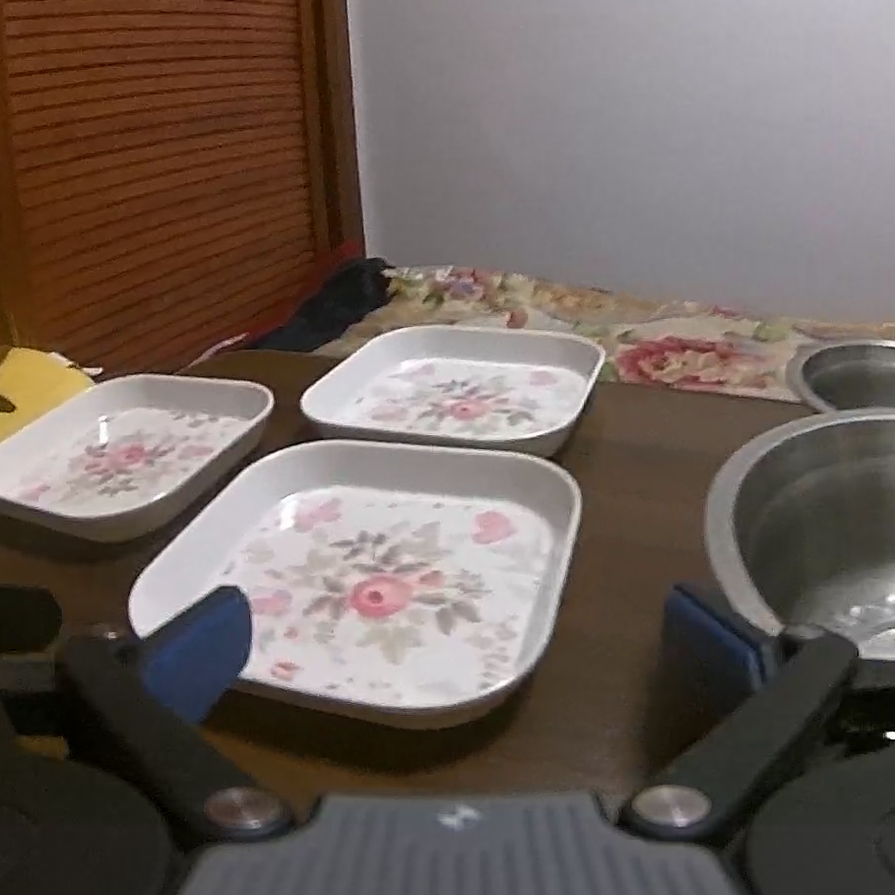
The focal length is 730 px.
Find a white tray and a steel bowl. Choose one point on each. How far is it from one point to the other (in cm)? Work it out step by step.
White tray: at (438, 384), depth ~ 44.2 cm
Steel bowl: at (838, 375), depth ~ 35.8 cm
Difference in the image plane ~ 21.8 cm
Depth difference = 44.2 - 35.8 = 8.4 cm
Straight-line distance = sqrt(difference in the image plane**2 + depth difference**2) = sqrt(21.8**2 + 8.4**2) = 23.4 cm
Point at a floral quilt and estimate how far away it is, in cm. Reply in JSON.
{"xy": [657, 344], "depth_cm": 127.6}
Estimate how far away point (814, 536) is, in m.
0.241
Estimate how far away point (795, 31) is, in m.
1.696
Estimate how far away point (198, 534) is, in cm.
26.9
